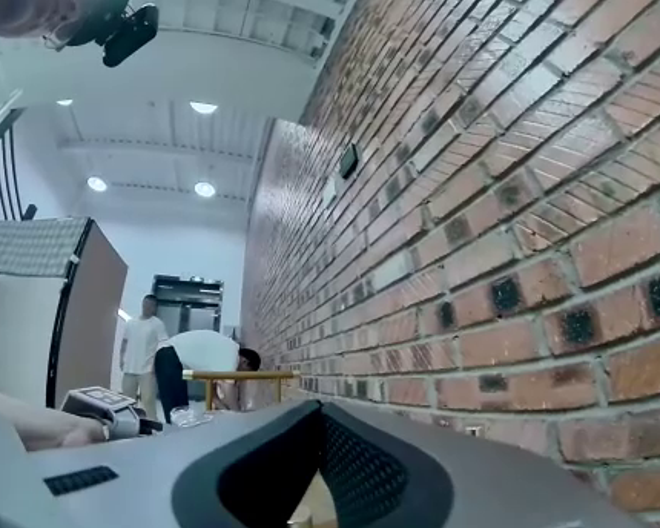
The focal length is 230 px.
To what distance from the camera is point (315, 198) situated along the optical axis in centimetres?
100.9

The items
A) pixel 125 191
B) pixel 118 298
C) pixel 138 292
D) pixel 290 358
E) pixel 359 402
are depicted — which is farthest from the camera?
pixel 125 191

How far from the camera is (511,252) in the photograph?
256 millimetres

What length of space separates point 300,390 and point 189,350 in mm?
800

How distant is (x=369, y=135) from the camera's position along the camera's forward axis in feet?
2.092

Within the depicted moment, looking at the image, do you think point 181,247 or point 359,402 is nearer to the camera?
point 359,402

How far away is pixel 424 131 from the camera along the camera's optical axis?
16.94 inches

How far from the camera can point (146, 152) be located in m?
4.516

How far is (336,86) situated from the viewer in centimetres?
94.9

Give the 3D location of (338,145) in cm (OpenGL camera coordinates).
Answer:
(3.3, 45.4, -84.4)

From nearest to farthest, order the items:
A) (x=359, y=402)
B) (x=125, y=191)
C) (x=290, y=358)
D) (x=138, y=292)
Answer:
(x=359, y=402) → (x=290, y=358) → (x=138, y=292) → (x=125, y=191)

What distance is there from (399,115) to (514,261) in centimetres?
44.3

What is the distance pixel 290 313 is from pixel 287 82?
1.514 m

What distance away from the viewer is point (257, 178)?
5315 mm

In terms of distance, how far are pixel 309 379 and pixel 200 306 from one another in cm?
555.0

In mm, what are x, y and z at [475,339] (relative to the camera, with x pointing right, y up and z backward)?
(204, -102, -283)

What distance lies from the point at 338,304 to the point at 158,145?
21.069ft

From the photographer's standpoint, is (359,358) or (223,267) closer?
(359,358)

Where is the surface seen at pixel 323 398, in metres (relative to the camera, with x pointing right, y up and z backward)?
(-0.021, -0.436, -0.678)

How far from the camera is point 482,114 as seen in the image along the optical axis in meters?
0.305

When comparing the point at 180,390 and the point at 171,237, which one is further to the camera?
the point at 171,237

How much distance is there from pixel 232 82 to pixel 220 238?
5349 millimetres

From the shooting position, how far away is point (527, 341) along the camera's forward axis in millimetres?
218
